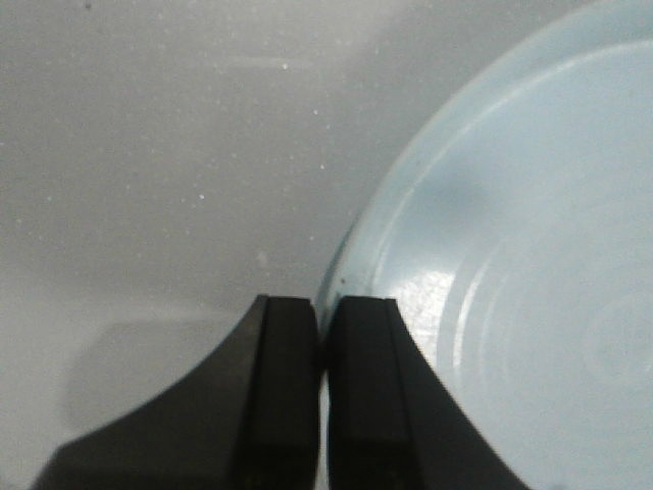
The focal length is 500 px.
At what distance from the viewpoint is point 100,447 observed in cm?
6.3

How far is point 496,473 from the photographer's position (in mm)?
67

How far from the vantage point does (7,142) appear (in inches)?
4.38

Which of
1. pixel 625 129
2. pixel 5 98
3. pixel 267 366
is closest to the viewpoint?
pixel 267 366

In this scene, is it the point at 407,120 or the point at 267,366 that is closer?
the point at 267,366

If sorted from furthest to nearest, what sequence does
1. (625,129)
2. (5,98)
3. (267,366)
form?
(625,129) > (5,98) > (267,366)

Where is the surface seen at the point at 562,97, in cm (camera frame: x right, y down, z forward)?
(5.9, -3.1, 12.7)

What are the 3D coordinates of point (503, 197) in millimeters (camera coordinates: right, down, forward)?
(46, -6, 131)

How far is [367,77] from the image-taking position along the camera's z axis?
117 mm

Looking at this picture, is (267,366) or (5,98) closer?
(267,366)

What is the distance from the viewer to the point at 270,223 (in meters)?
0.123

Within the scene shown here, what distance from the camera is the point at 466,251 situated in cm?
13.3

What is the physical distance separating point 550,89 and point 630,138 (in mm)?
25

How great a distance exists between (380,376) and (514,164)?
72mm

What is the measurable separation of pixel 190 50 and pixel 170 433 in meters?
0.080

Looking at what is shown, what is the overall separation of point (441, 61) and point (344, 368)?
74 mm

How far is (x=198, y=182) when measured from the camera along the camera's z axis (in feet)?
0.388

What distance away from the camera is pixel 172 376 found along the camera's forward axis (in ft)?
0.425

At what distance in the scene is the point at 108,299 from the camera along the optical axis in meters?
0.123

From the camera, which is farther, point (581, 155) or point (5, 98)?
point (581, 155)

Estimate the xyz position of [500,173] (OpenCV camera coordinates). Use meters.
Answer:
(0.045, -0.013, 0.129)

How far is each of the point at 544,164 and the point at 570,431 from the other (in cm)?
7.8

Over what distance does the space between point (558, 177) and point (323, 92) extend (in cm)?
6.5
